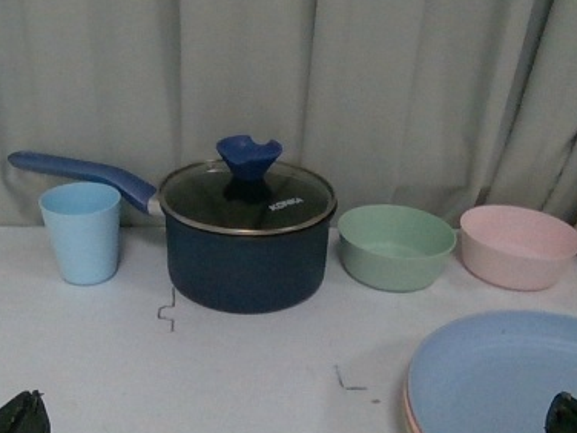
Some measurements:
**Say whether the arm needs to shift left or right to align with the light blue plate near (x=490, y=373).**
right

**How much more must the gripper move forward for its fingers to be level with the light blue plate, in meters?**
0.297

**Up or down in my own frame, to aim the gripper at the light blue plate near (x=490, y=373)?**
down

